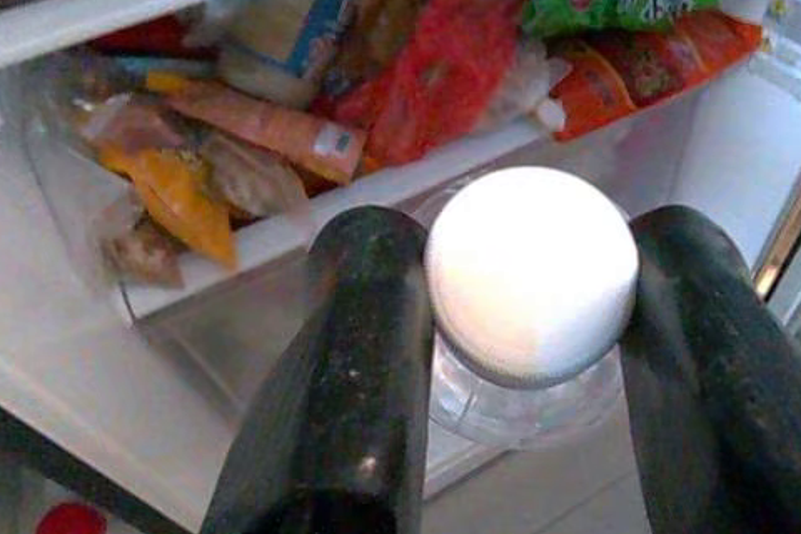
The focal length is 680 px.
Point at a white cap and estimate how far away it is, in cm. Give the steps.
Pixel: (529, 254)
Opposite edges: (531, 167), (531, 386)
Span in pixels = 386 − 167 = 219 px
Real span ≈ 2.9 cm
Depth = focal length × real span ÷ span in pixels = 680 × 2.9 ÷ 219 = 9.0 cm
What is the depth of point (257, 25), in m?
0.513
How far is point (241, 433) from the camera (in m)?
0.065
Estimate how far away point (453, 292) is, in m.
0.085
